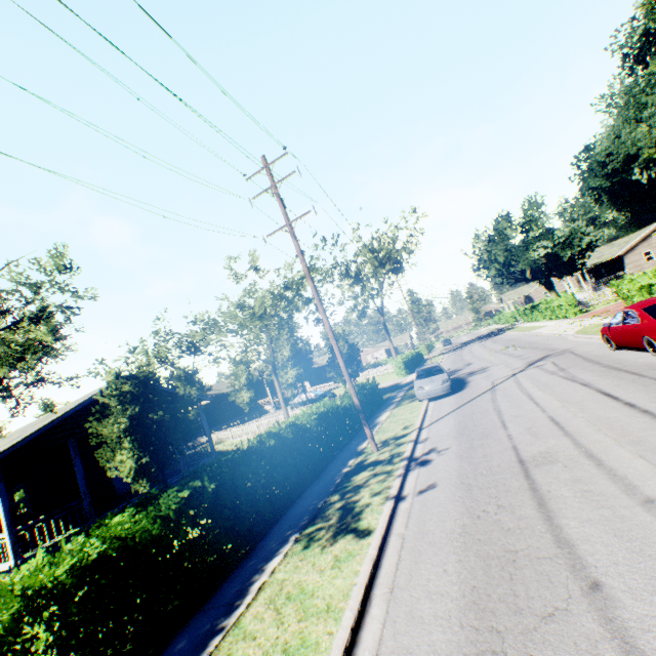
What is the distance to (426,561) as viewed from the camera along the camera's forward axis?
16.2 feet

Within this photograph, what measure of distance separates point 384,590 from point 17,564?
13630 mm

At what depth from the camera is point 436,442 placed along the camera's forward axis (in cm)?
1027

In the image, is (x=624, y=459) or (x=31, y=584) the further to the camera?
(x=624, y=459)

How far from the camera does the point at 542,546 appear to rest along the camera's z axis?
433 cm

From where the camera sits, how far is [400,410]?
1725cm

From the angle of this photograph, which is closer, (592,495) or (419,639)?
(419,639)

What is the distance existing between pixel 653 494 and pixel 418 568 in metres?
3.38

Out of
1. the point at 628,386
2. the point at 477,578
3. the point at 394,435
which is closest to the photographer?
the point at 477,578

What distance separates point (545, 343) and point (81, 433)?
85.9ft

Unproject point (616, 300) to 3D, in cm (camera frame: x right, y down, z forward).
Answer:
(2752, -259, 3128)

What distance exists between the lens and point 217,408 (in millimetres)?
39438

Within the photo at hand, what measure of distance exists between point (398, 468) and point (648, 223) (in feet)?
298

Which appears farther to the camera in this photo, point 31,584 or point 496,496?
point 496,496

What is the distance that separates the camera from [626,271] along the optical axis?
47562mm

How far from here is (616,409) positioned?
7.62 metres

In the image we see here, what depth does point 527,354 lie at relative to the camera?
66.5 feet

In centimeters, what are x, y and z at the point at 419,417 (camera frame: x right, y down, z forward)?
(389, 380, 1391)

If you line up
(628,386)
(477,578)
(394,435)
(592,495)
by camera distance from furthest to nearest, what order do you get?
(394,435) → (628,386) → (592,495) → (477,578)

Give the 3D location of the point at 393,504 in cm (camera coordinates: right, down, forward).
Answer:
(138, 375, 696)

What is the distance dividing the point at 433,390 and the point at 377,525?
11150mm

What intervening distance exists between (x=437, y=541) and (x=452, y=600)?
1287 mm

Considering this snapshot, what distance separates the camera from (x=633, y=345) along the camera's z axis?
1142cm
